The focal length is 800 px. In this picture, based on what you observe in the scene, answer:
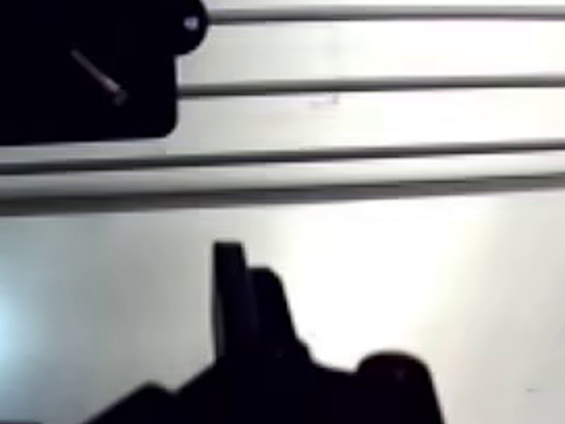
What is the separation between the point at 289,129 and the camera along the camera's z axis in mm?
546

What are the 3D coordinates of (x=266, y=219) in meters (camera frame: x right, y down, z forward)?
(-0.011, 0.005, 0.559)

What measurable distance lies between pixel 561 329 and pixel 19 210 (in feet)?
1.455

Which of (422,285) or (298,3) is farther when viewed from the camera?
(422,285)

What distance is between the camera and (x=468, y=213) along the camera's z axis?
1.902 ft

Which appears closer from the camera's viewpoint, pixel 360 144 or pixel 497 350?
pixel 360 144

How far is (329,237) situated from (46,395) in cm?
25.9

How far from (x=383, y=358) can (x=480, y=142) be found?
467 millimetres

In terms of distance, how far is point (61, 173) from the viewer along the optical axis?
542 millimetres

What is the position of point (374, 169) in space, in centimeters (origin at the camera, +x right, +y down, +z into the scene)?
(6.6, -3.0, 56.8)

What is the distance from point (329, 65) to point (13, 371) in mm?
337

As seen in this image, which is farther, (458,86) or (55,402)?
(55,402)

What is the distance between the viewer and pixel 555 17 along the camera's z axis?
53.8 centimetres

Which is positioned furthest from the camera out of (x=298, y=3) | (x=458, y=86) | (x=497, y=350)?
(x=497, y=350)

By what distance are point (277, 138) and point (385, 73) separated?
87 millimetres

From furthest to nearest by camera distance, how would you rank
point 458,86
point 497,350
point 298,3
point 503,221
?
point 497,350
point 503,221
point 458,86
point 298,3

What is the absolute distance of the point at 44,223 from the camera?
54.4cm

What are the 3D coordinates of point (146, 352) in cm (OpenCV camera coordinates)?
(-10.3, 10.8, 60.2)

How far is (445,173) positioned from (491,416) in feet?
0.773

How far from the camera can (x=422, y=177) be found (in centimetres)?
57.5

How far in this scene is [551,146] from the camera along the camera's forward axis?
1.903ft

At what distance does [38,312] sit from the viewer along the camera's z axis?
0.576 metres

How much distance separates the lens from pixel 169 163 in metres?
0.549
